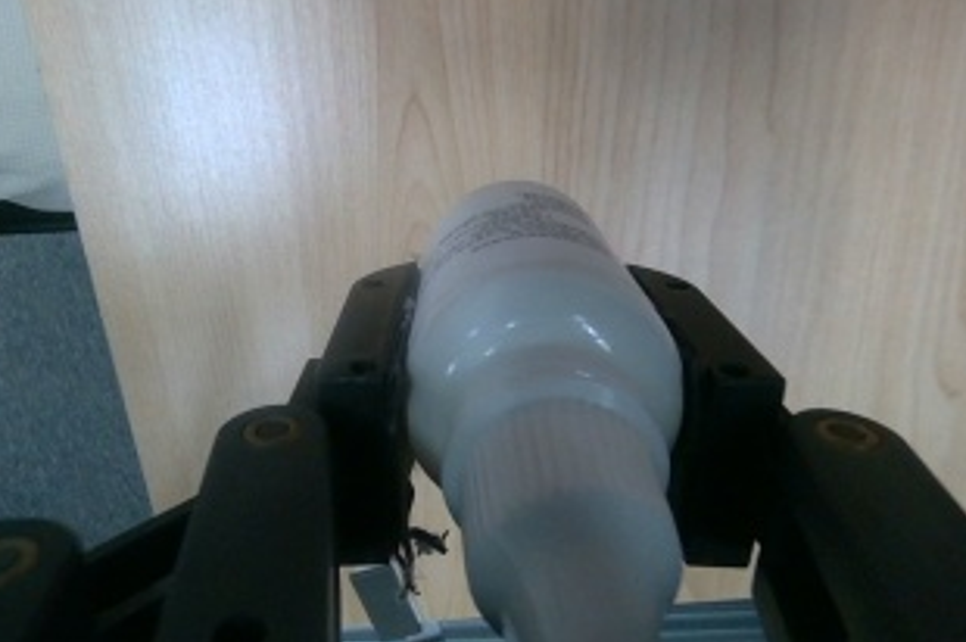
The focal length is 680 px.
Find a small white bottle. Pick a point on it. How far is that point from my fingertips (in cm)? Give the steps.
Where the fingertips would meet: at (504, 331), depth: about 11.2 cm
Small white bottle: at (540, 363), depth: about 7.2 cm
Ahead = object depth - fingertip depth = 7.2 - 11.2 = -4.0 cm
Right of the fingertips: about 0.1 cm
Down from the fingertips: about 0.1 cm
Straight-line distance = sqrt(ahead^2 + right^2 + down^2) = sqrt((-4.0)^2 + 0.1^2 + 0.1^2) = 4.0 cm
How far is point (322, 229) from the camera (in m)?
0.251
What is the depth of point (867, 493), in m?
0.062
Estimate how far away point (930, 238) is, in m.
0.265
